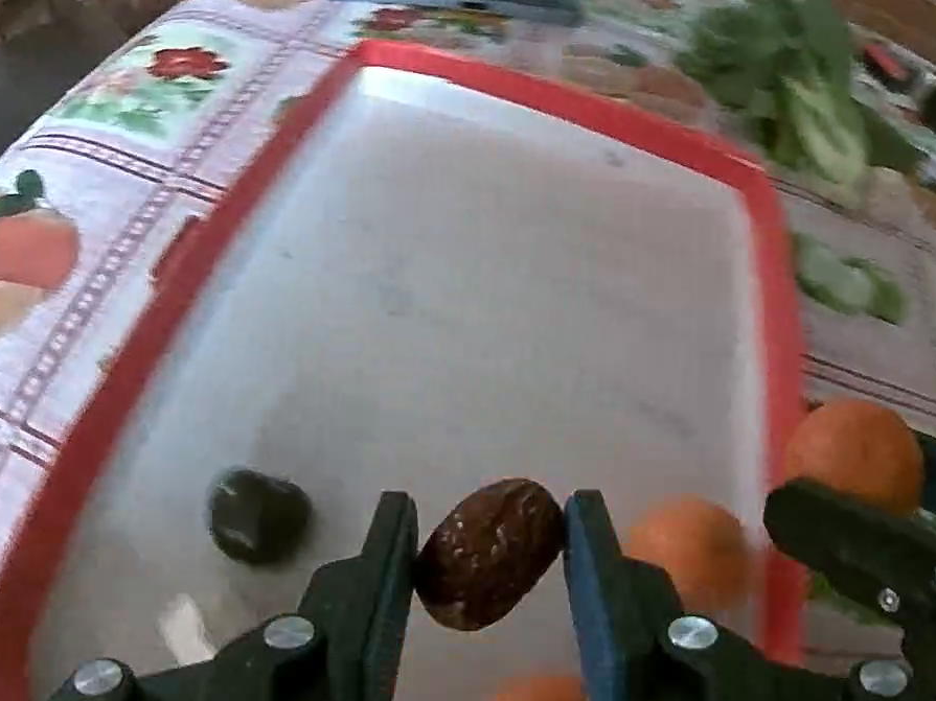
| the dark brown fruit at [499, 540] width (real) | 20 mm |
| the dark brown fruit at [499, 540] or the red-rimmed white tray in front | the dark brown fruit |
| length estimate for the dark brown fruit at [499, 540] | 31 mm |
